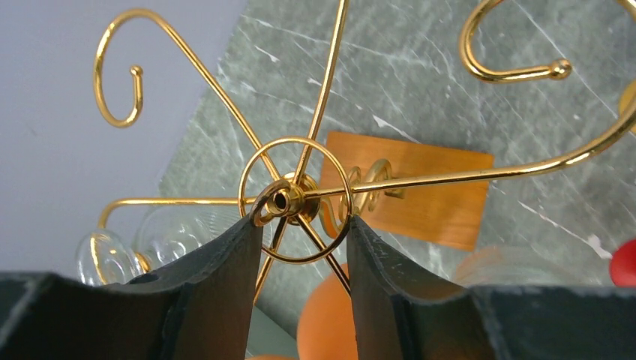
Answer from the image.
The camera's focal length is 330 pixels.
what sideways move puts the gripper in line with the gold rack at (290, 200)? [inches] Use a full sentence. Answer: The left/right gap between the gripper fingers and the gold rack measures 0.2 inches to the left.
